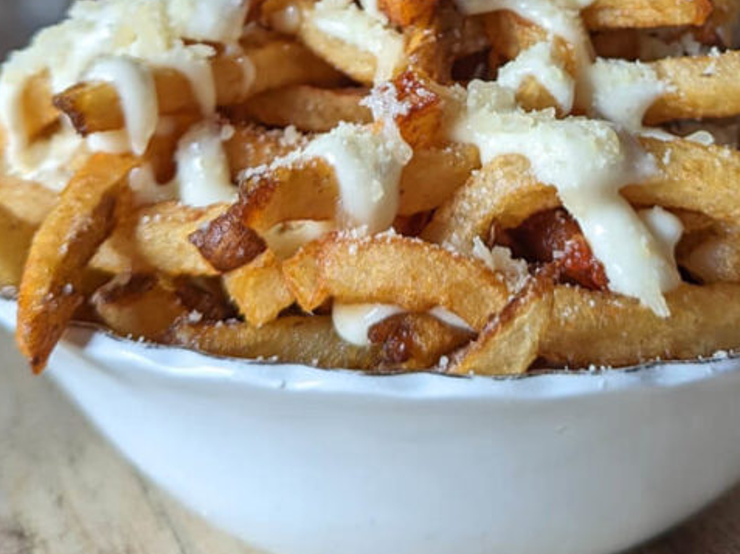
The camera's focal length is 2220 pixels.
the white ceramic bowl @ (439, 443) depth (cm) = 39.3
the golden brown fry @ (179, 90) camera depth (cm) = 41.4
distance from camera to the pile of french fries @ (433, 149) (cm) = 40.7
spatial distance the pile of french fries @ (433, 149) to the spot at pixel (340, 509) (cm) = 6.8
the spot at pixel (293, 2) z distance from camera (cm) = 43.8
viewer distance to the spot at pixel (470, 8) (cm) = 43.4
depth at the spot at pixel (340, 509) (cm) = 40.7
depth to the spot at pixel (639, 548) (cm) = 43.2
